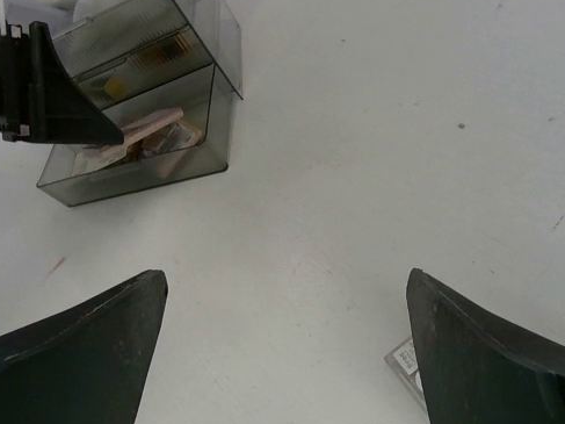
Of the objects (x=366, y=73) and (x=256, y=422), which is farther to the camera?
(x=366, y=73)

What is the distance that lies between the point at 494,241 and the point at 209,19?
1.334 ft

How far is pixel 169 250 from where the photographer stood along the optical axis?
49.0 cm

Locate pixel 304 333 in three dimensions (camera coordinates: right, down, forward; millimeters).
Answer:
(18, 101, 372)

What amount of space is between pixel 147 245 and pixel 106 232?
0.252 ft

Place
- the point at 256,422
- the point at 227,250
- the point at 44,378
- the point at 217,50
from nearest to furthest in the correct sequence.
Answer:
the point at 44,378
the point at 256,422
the point at 227,250
the point at 217,50

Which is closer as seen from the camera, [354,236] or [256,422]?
[256,422]

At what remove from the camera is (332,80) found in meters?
0.522

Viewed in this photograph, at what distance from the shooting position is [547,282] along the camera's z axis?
31.1cm

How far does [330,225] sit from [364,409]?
0.164 metres

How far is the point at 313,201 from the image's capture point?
44.1cm

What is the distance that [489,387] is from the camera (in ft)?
0.272

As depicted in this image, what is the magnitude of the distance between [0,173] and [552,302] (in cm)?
78.3

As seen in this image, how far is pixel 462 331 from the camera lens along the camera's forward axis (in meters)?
0.097

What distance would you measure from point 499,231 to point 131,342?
30.9cm

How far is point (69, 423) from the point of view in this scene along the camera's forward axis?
3.55 inches

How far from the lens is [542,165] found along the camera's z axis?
35.9cm

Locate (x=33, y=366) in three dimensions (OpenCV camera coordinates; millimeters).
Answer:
(-43, 27, 79)

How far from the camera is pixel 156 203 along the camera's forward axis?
1.773 feet

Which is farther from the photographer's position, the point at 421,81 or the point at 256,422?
the point at 421,81

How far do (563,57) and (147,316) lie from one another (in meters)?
0.436

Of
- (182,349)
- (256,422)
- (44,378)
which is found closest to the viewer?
(44,378)

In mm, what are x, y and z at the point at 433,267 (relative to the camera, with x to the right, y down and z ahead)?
(120, 44, 354)
